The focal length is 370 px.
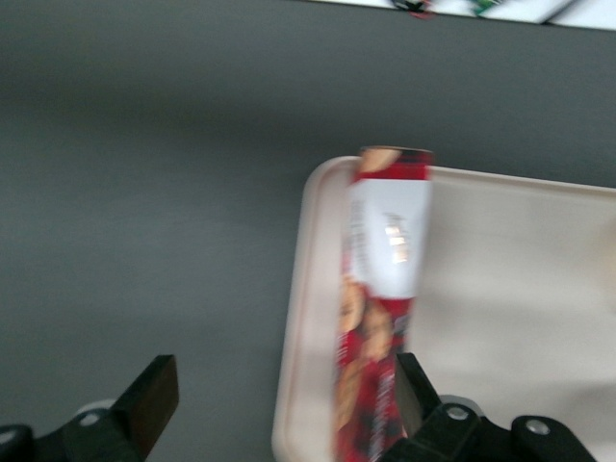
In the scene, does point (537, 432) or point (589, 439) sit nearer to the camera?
point (537, 432)

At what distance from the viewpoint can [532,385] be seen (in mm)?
298

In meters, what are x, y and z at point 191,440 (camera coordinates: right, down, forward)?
(-0.100, 0.171, 0.311)

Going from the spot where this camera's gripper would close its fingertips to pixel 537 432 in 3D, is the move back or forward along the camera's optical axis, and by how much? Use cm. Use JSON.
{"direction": "back", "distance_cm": 7.2}

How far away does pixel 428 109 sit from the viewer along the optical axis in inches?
12.31

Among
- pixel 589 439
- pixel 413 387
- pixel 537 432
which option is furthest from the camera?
pixel 589 439

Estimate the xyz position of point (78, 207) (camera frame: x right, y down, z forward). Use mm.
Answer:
(-202, -25, 323)

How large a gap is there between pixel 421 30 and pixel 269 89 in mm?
139

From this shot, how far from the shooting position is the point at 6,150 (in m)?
0.327

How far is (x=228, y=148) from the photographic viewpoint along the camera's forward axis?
1.046 feet

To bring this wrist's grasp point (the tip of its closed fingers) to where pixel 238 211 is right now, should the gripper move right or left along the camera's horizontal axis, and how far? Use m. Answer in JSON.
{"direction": "left", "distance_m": 0.049}

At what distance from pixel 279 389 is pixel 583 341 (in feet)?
0.816

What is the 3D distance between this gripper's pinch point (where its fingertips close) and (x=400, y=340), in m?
0.071

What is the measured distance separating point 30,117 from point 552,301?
471mm

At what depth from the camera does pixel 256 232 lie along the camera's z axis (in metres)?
0.315

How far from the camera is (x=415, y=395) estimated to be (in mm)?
115

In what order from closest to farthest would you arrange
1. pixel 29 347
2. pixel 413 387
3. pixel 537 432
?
pixel 537 432, pixel 413 387, pixel 29 347

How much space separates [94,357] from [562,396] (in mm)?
388

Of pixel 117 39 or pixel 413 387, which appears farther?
pixel 117 39

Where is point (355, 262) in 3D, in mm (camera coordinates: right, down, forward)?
(25, 14, 204)

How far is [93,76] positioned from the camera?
326 millimetres

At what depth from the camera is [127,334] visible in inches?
12.48

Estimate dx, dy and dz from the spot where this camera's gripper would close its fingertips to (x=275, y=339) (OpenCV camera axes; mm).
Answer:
(-17, 34, 147)

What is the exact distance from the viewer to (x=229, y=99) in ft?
1.051

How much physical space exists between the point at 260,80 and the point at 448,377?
0.963 ft

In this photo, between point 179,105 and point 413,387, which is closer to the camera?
point 413,387

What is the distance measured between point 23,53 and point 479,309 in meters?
0.450
